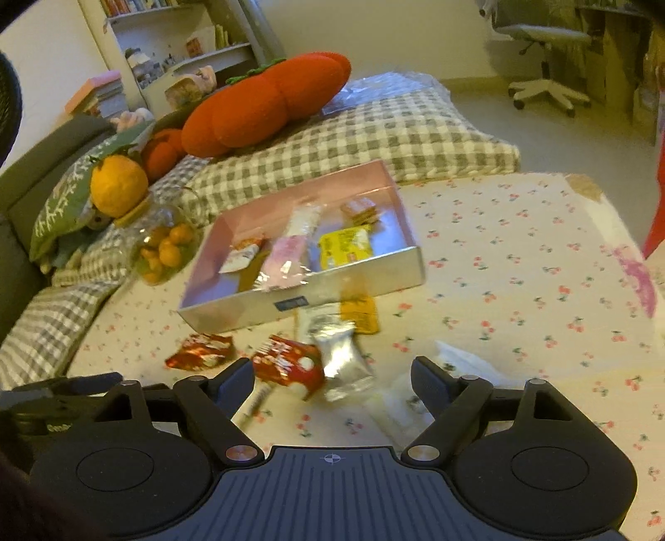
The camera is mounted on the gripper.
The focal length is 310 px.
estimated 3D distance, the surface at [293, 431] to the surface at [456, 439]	7.4 inches.
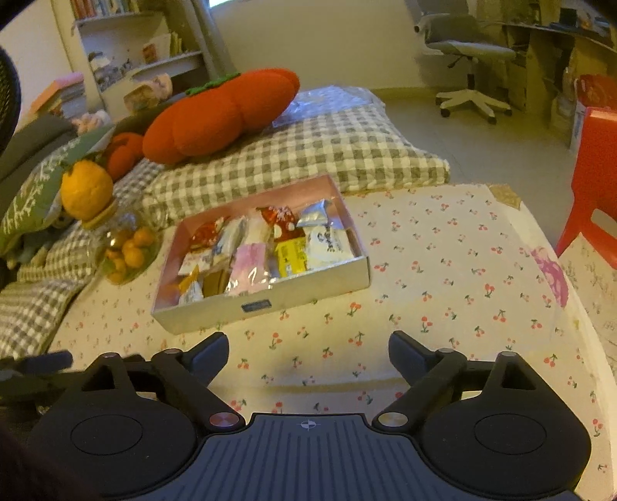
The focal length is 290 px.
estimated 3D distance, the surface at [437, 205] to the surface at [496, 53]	63.1 inches.
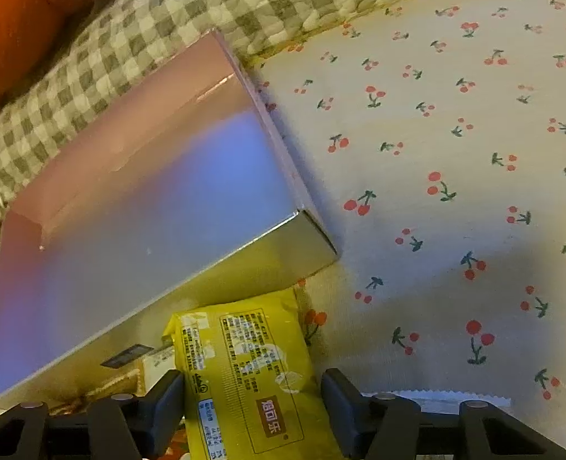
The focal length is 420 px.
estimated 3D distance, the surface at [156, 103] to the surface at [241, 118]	3.1 inches.
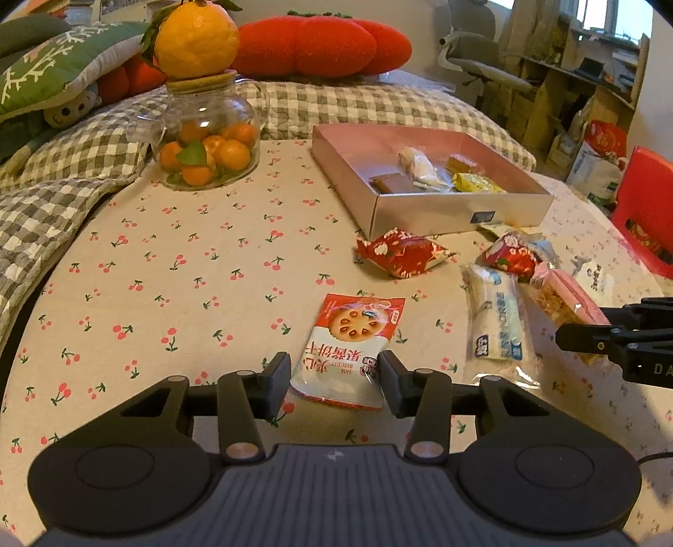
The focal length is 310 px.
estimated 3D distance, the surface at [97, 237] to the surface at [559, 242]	20.0 inches.
